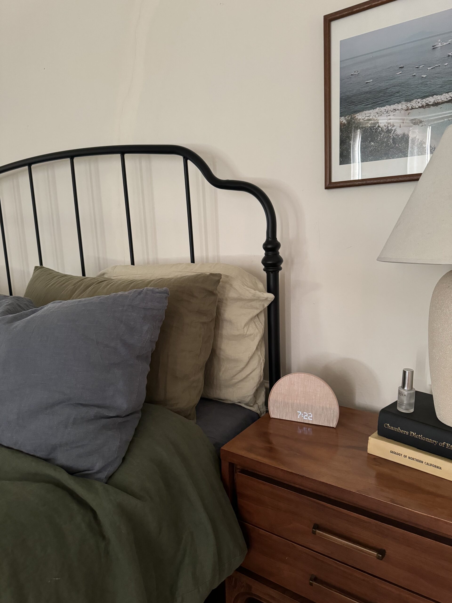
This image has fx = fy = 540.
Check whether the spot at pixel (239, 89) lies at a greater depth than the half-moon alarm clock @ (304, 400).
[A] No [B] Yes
[B] Yes
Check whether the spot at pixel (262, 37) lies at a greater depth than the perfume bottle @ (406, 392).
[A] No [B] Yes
[B] Yes
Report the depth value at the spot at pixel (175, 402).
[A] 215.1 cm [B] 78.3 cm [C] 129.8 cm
[C] 129.8 cm
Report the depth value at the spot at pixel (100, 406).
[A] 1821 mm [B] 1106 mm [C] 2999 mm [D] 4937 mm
[B] 1106 mm
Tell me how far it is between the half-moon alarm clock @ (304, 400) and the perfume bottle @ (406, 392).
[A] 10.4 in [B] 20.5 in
[A] 10.4 in
